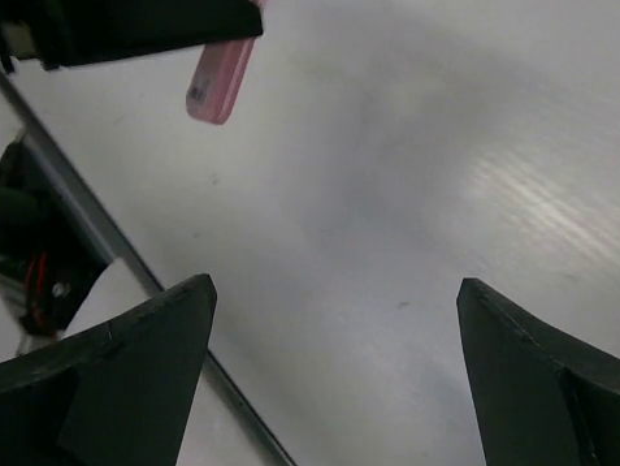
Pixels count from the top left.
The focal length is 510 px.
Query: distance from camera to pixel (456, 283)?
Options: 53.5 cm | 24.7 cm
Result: 24.7 cm
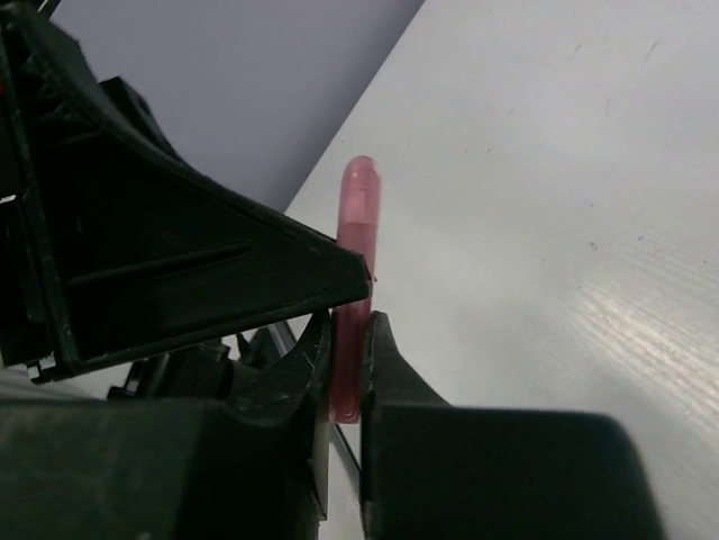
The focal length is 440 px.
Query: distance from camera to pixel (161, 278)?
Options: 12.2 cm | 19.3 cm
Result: 12.2 cm
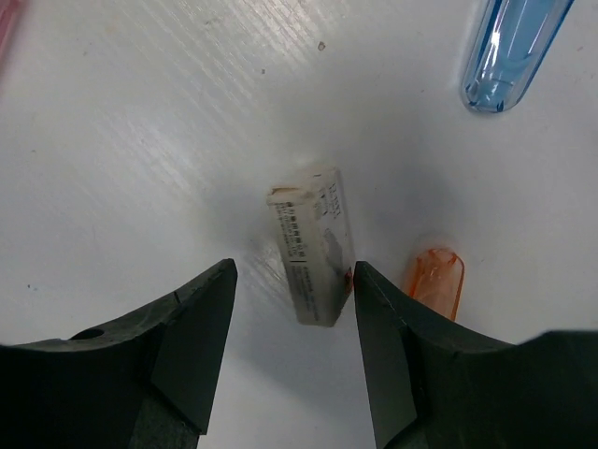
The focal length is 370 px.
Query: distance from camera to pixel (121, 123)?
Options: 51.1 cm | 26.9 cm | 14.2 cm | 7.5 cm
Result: 14.2 cm
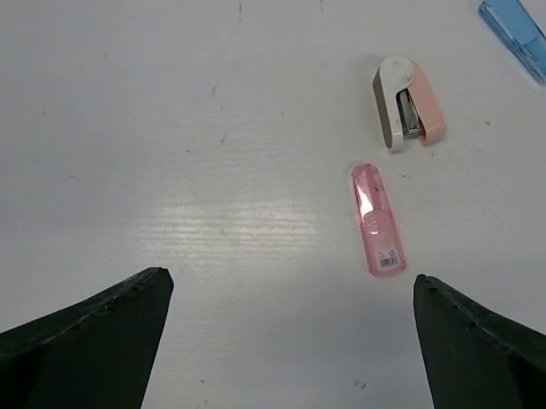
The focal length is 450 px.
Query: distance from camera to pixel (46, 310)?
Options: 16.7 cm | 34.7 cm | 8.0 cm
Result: 34.7 cm
